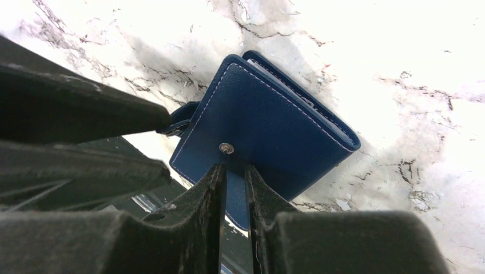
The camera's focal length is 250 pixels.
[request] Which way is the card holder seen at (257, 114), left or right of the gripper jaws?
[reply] It's right for the card holder seen at (257, 114).
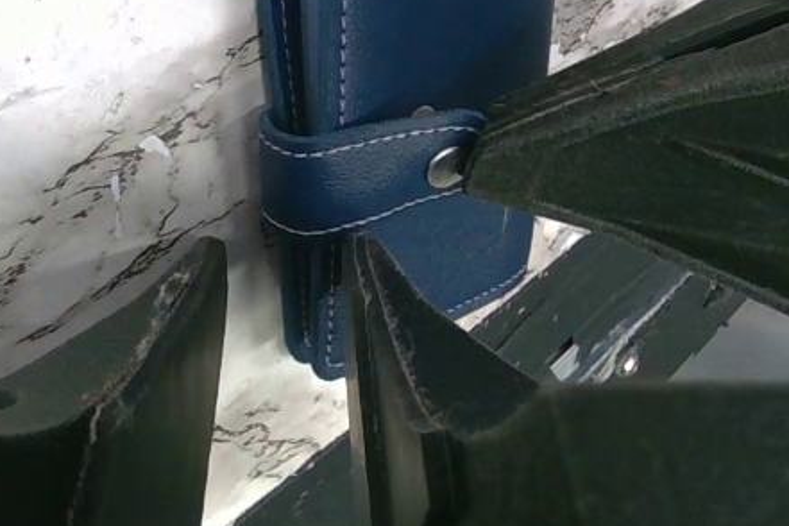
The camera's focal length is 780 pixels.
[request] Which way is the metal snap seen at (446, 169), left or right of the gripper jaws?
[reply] It's right for the metal snap seen at (446, 169).
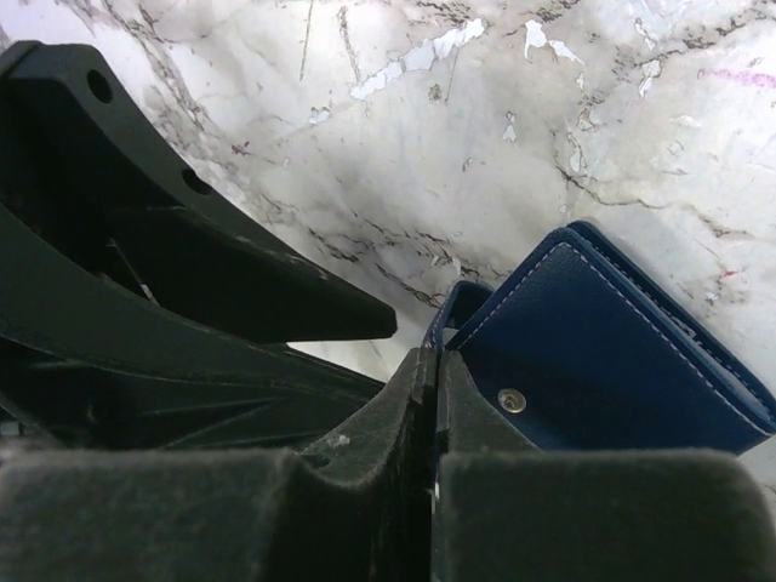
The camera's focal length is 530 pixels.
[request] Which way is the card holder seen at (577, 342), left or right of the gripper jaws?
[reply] It's right for the card holder seen at (577, 342).
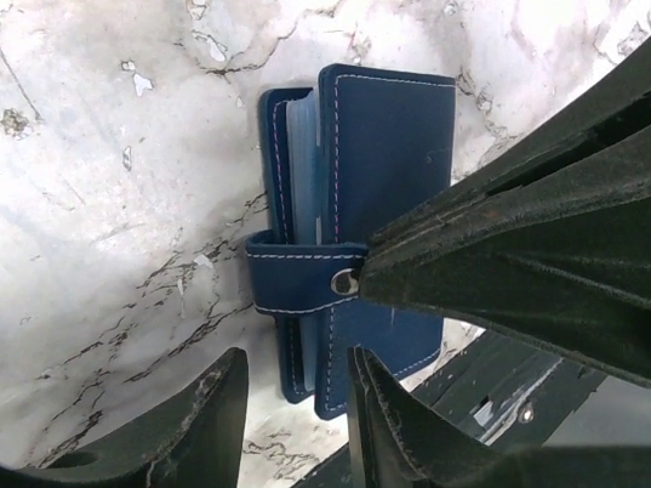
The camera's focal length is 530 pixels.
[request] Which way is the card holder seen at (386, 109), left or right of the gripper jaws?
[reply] It's right for the card holder seen at (386, 109).
